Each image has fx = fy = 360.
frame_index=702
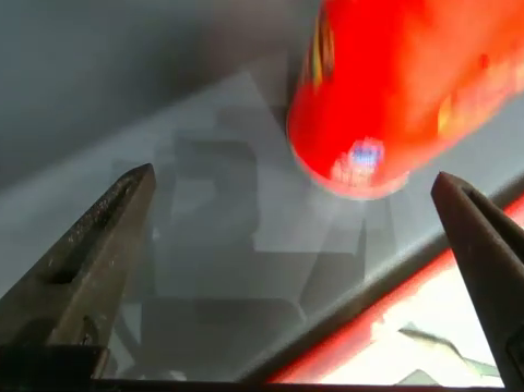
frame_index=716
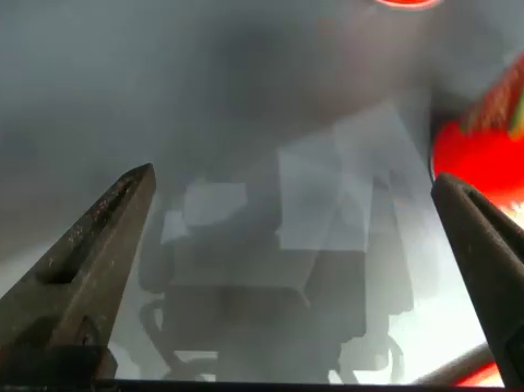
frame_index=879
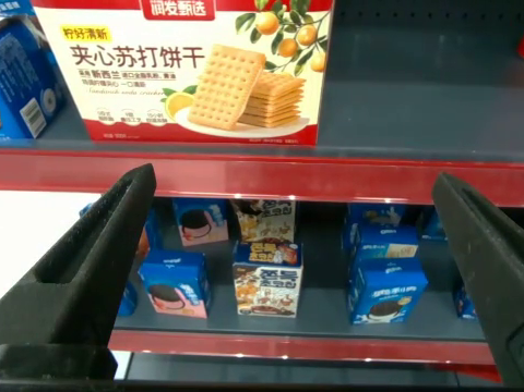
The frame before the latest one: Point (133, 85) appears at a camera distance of 7.6 inches.
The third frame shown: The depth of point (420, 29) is 19.6 inches.
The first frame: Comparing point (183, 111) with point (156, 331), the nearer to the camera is point (156, 331).
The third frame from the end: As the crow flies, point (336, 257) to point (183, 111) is 4.0 inches.
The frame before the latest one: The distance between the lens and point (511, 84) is 5.3 inches.
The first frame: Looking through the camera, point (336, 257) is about 6.4 inches away.
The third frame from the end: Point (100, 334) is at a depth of 3.5 inches.
